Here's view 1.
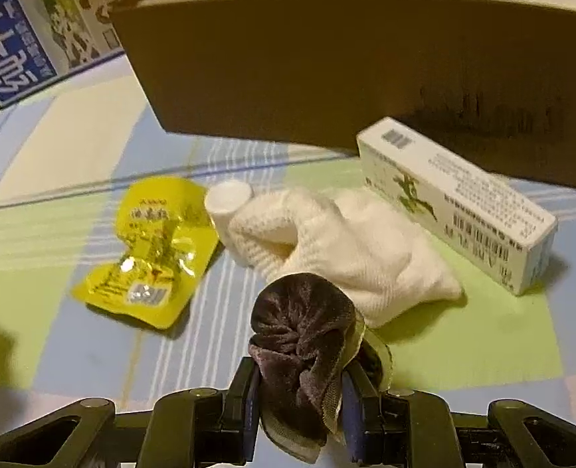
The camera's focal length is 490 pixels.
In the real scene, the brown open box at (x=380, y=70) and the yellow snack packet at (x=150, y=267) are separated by 7.0 in, point to point.
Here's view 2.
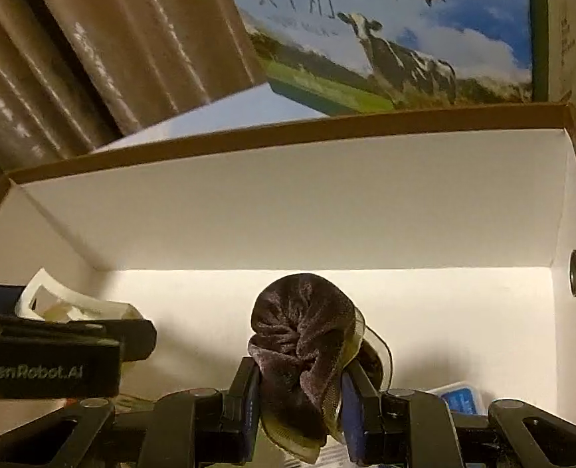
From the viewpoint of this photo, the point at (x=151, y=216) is 12.0 in away.
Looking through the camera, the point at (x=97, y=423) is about 3.1 in away.
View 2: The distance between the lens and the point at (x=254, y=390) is 4.5 in.
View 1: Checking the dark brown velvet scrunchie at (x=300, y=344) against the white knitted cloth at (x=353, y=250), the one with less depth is the dark brown velvet scrunchie.
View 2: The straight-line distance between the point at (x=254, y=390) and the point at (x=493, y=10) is 7.8 in.
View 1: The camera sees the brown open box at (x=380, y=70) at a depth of 10.7 in.
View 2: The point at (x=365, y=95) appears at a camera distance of 13.6 in.
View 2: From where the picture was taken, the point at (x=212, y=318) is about 12.5 in away.
